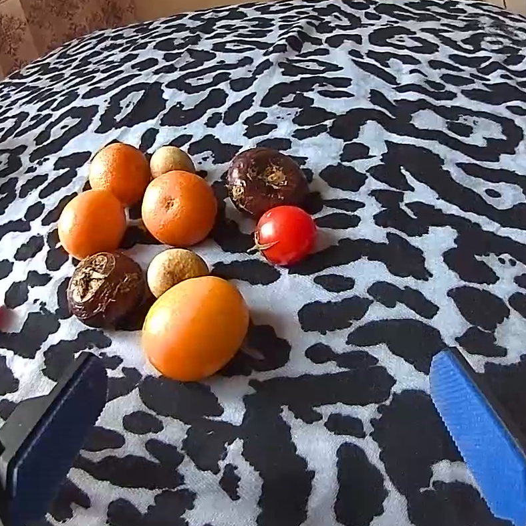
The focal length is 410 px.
> Going from the bottom of the image toward the top, which do you get to later: the orange fruit located at (196, 325) or the cherry tomato located at (285, 234)?
the cherry tomato
> Measured horizontally, which is nearer the right border of the photo: the orange fruit located at (196, 325) or the cherry tomato located at (285, 234)?
the cherry tomato
> If someone who confuses left with right were asked to point at the object on the right here, which would they point at, the cherry tomato located at (285, 234) or the orange fruit located at (196, 325)?
the orange fruit
